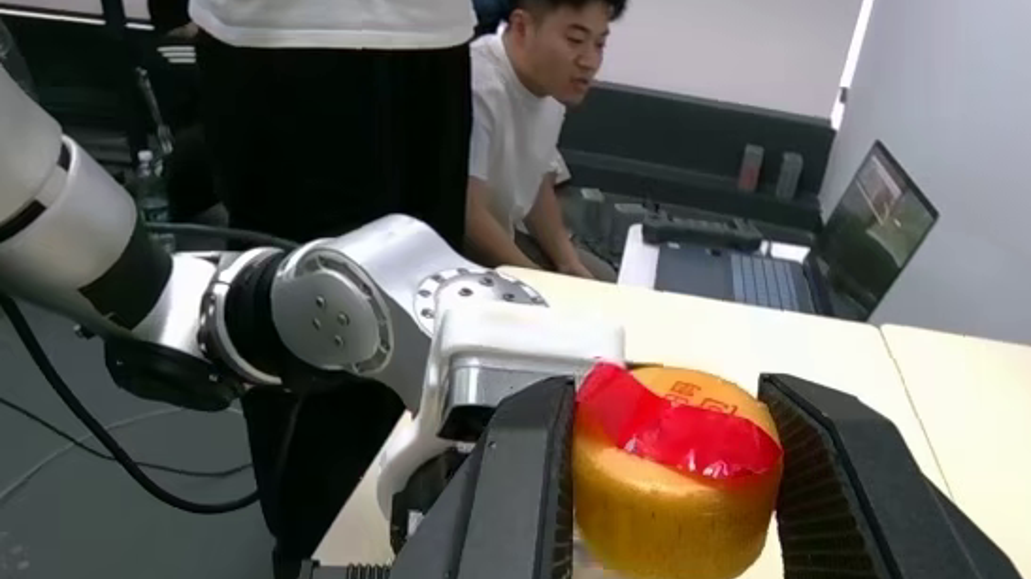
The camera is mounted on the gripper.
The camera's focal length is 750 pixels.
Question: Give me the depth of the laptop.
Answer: 93 cm.

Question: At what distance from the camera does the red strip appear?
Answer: 9 cm.

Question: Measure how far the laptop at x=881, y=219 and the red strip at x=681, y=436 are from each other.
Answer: 93 cm.

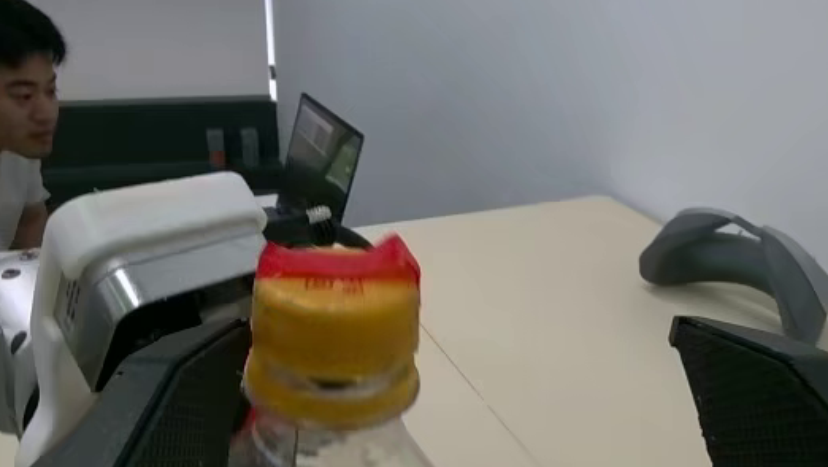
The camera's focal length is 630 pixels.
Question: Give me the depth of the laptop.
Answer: 92 cm.

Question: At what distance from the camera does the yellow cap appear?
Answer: 9 cm.

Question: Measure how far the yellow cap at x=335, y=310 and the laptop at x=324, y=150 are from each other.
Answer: 86 cm.

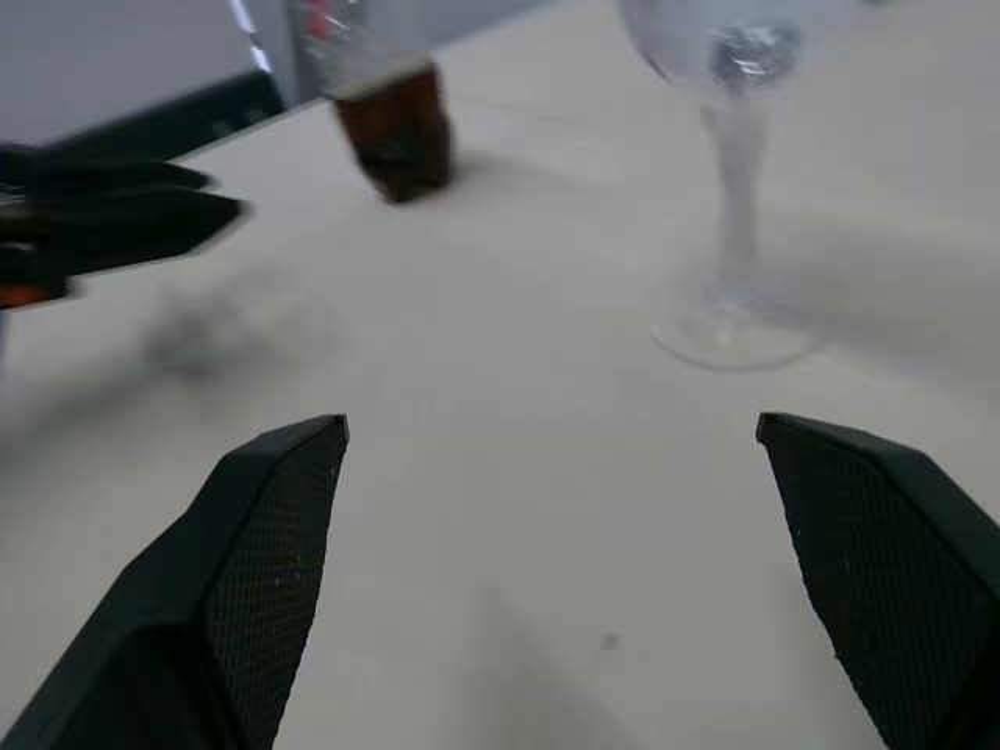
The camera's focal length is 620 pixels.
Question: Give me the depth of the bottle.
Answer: 35 cm.

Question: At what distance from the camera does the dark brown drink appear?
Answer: 37 cm.

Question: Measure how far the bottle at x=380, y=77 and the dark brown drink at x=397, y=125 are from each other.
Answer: 3 cm.

